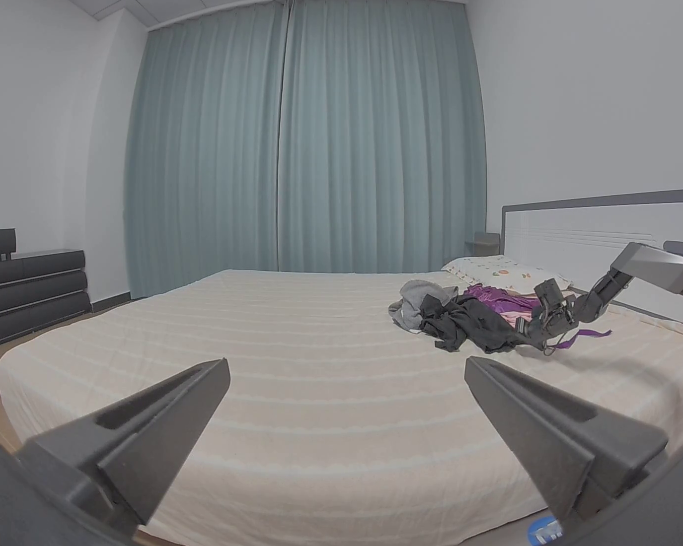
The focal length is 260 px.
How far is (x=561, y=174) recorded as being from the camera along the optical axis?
1007mm

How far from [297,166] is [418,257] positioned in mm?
1190

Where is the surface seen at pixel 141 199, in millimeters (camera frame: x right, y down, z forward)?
(-1887, -630, 1983)

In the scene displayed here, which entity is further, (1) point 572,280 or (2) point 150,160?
(2) point 150,160

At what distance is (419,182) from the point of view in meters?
1.859

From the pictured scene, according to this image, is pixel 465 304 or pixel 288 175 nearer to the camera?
pixel 465 304

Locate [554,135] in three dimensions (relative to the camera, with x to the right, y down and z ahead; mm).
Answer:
(1144, -701, 994)

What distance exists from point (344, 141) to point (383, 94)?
51.8cm

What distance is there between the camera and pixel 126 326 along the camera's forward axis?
2.270ft

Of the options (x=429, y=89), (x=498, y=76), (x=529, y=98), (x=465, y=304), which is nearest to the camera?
(x=465, y=304)

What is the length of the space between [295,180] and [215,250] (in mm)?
894

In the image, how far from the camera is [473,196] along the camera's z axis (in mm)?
1877

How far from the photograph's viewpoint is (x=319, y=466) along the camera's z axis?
324mm

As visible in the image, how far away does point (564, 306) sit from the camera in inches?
17.63

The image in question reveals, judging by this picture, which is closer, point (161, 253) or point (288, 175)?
point (288, 175)

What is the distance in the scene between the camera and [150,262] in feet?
6.887

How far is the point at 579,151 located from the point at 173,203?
2858 millimetres

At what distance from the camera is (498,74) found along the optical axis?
1.350 metres

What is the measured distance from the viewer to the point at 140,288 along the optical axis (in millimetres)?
2163

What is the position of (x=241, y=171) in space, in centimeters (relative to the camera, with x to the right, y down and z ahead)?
(-81.4, -80.3, 189.5)

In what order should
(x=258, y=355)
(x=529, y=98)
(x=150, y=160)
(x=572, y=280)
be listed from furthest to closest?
(x=150, y=160), (x=529, y=98), (x=572, y=280), (x=258, y=355)

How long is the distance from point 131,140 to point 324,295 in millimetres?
2491

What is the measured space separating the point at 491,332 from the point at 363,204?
1.441m
